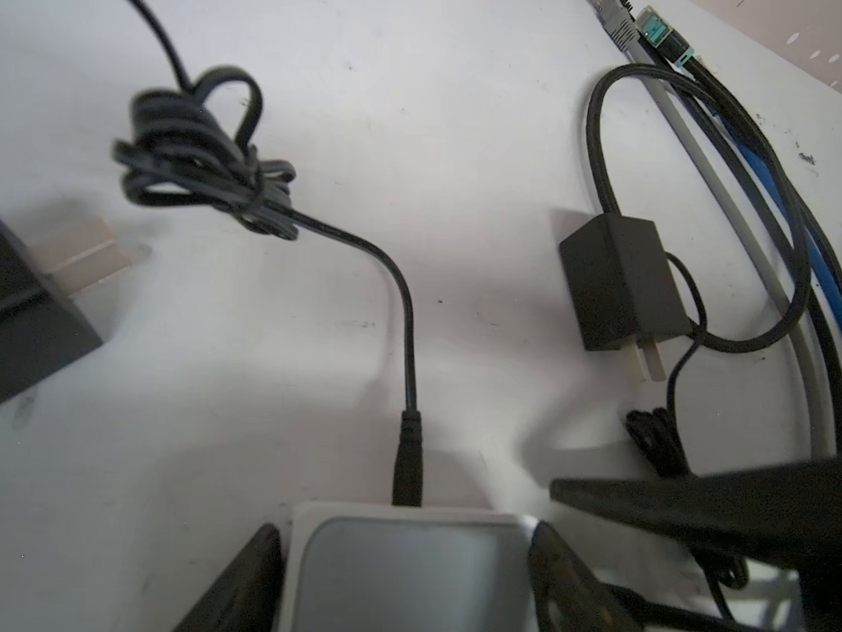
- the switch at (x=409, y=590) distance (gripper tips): 1.1 cm
